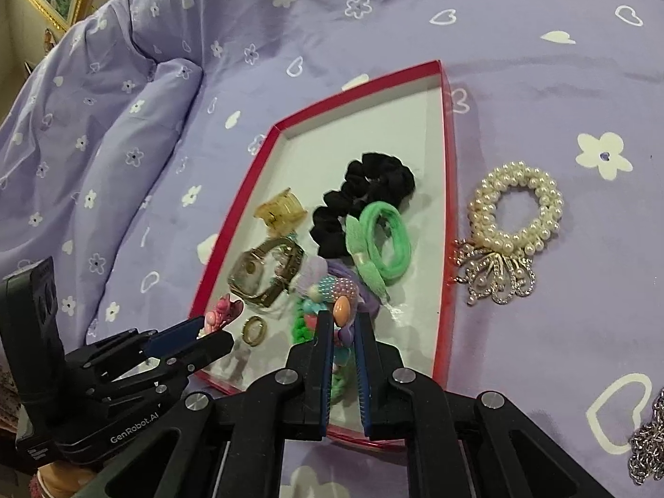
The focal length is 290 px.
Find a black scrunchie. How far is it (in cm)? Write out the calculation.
Pixel: (380, 176)
Opposite edges: (316, 242), (399, 160)
Size in the image = sqrt((399 - 316)^2 + (242 - 160)^2) = 117 px
Physical size: about 8.1 cm
Depth = focal length * physical size / size in the image = 290 * 8.1 / 117 = 20.1 cm
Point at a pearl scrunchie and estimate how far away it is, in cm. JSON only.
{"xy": [495, 258], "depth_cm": 13.7}
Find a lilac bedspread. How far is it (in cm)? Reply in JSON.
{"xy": [140, 83], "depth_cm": 62.8}
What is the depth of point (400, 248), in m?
0.17
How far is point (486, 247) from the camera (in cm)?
14.2
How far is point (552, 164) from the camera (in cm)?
14.2
